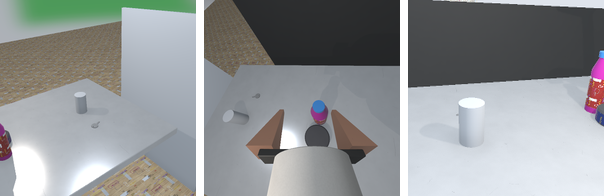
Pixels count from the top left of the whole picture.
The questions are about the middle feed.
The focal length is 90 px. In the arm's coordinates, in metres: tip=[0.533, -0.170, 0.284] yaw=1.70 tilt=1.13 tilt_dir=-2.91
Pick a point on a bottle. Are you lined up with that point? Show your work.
Bottle: at (319, 108)
Where the gripper would land if lowered vertically: (316, 126)
Error right in the image ~ 0.017 m
Error up in the image ~ 0.026 m
Image right, in the arm's axes = (cos(yaw), sin(yaw)) = (cos(1.70), sin(1.70)) = (-0.129, 0.992)
Image up, in the arm's axes = (-sin(yaw), cos(yaw)) = (-0.992, -0.129)
Move = error right * image right + error up * image up = 0.017 * (-0.129, 0.992) + 0.026 * (-0.992, -0.129) = (-0.028, 0.014) m
New position = tip + move = (0.533, -0.170) + (-0.028, 0.014) = (0.505, -0.156) m
Length of the move = sqrt((-0.028)**2 + 0.014**2) = 0.031 m
Lined up (within 0.02 m)? 0.031 >= 0.02, so no
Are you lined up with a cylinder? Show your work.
Cylinder: at (235, 117)
Where the gripper would land if lowered vertically: (316, 126)
Error right in the image ~ -0.317 m
Error up in the image ~ 0.036 m
Image right, in the arm's axes = (cos(yaw), sin(yaw)) = (cos(1.70), sin(1.70)) = (-0.129, 0.992)
Image up, in the arm's axes = (-sin(yaw), cos(yaw)) = (-0.992, -0.129)
Move = error right * image right + error up * image up = -0.317 * (-0.129, 0.992) + 0.036 * (-0.992, -0.129) = (0.005, -0.319) m
New position = tip + move = (0.533, -0.170) + (0.005, -0.319) = (0.538, -0.489) m
Length of the move = sqrt(0.005**2 + (-0.319)**2) = 0.319 m
Lined up (within 0.02 m)? 0.319 >= 0.02, so no
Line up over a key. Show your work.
Key: at (257, 96)
Where the gripper would land if lowered vertically: (316, 126)
Error right in the image ~ -0.299 m
Error up in the image ~ 0.162 m
Image right, in the arm's axes = (cos(yaw), sin(yaw)) = (cos(1.70), sin(1.70)) = (-0.129, 0.992)
Image up, in the arm's axes = (-sin(yaw), cos(yaw)) = (-0.992, -0.129)
Move = error right * image right + error up * image up = -0.299 * (-0.129, 0.992) + 0.162 * (-0.992, -0.129) = (-0.122, -0.318) m
New position = tip + move = (0.533, -0.170) + (-0.122, -0.318) = (0.411, -0.488) m
Length of the move = sqrt((-0.122)**2 + (-0.318)**2) = 0.341 m
Lined up before moving (within 0.02 m)? 0.341 >= 0.02, so no
